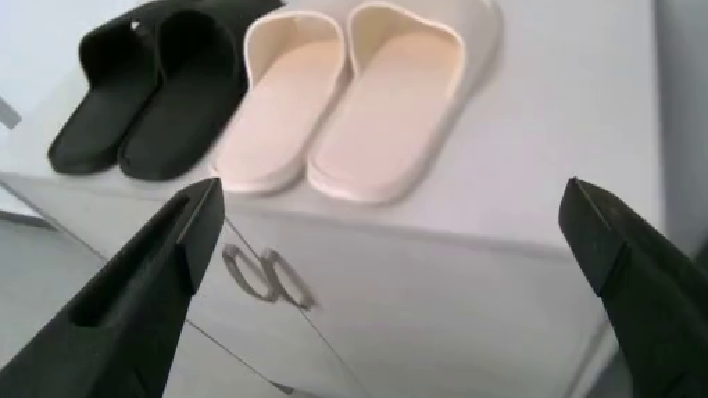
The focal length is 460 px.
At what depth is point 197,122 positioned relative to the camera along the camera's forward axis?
1.355 ft

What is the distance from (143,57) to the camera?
0.489m

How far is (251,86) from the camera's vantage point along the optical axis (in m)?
0.427

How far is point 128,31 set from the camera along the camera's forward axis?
482 mm

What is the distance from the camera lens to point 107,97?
46.9cm

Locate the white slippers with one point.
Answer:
(354, 92)

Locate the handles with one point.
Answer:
[263,275]

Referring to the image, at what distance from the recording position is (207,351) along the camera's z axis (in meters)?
0.907

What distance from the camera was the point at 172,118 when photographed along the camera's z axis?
16.71 inches

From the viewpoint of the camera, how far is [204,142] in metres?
0.406
